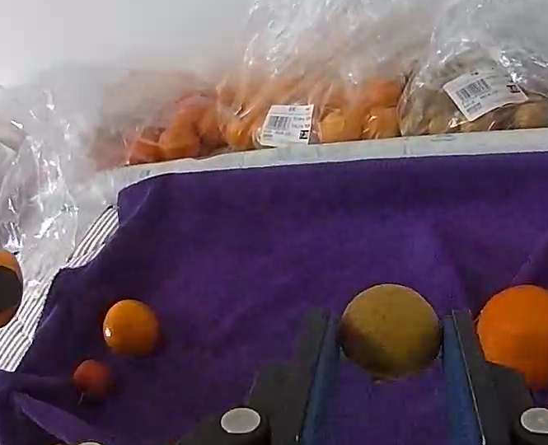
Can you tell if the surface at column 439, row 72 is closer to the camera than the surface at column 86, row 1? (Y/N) Y
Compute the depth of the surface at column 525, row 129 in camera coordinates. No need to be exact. I'd estimate 29 cm.
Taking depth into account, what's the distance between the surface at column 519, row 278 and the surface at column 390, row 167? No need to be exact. They're about 11 cm apart.
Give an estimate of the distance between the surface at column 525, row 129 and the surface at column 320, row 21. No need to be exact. 21 cm
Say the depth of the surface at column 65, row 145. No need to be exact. It's about 38 cm away.
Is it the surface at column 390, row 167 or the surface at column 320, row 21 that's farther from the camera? Farther: the surface at column 320, row 21
